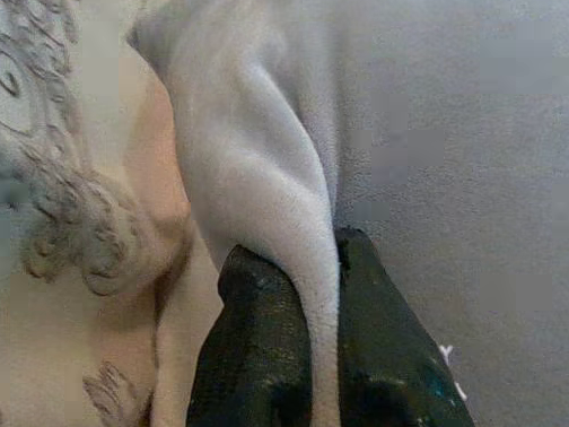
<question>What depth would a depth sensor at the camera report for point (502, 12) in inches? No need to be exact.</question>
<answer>4</answer>
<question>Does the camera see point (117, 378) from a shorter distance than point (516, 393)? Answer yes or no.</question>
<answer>no</answer>
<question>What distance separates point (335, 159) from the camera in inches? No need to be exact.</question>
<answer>4</answer>
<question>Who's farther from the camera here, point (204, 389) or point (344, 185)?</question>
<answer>point (344, 185)</answer>
